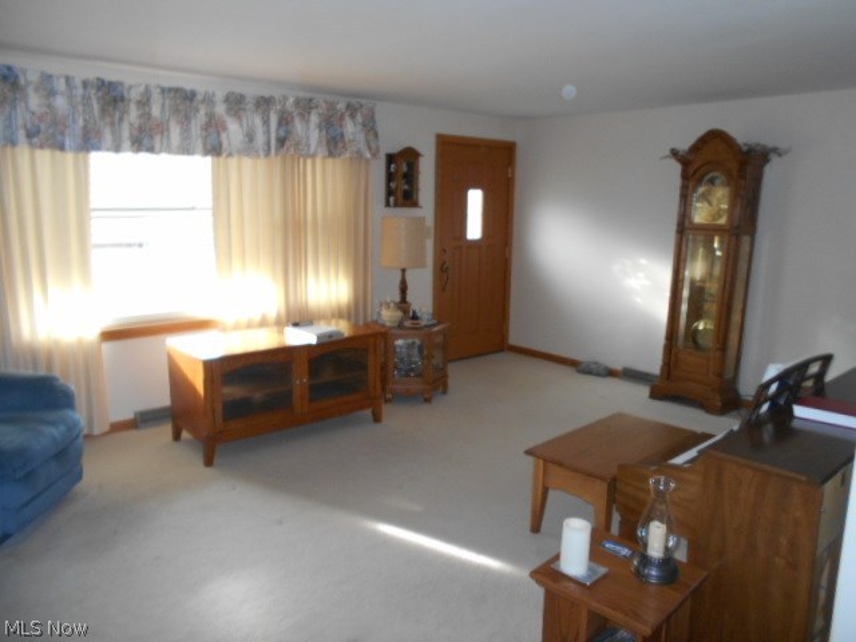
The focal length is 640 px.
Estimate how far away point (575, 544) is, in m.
1.74
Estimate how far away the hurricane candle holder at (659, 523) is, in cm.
177.0
